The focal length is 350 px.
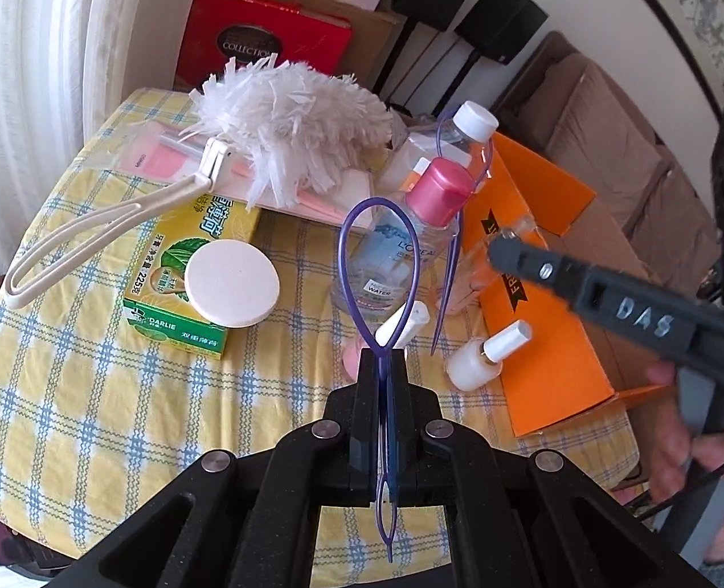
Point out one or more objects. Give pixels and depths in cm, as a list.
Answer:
- fluffy white duster (287, 131): 17.9 cm
- checked tablecloth (99, 393): 14.6 cm
- white nail polish bottle (478, 359): 22.3 cm
- green toothpaste box (155, 302): 14.7 cm
- round white puff (231, 285): 16.6 cm

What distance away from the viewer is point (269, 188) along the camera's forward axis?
18.5 centimetres

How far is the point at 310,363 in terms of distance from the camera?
8.37 inches

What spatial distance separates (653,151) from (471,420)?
1.367 meters

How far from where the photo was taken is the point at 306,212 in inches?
8.38

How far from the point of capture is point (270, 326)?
21.3 cm

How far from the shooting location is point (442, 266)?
0.319m

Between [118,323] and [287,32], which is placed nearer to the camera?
[118,323]

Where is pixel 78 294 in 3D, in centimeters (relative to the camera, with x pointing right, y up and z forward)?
(-17.6, -0.4, 16.5)

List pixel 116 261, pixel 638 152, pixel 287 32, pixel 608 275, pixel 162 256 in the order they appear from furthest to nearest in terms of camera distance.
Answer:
pixel 638 152 > pixel 287 32 > pixel 116 261 > pixel 162 256 > pixel 608 275

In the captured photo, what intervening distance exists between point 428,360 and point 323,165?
15.5cm

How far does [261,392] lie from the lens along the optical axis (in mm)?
189

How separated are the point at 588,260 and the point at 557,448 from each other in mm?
307

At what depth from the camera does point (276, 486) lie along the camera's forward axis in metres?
0.060

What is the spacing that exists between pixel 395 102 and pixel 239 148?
3.345 feet

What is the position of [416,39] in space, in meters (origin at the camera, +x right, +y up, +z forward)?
(0.154, 0.753, 0.837)

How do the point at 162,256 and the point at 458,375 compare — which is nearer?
the point at 162,256

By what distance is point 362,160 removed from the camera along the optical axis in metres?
0.268
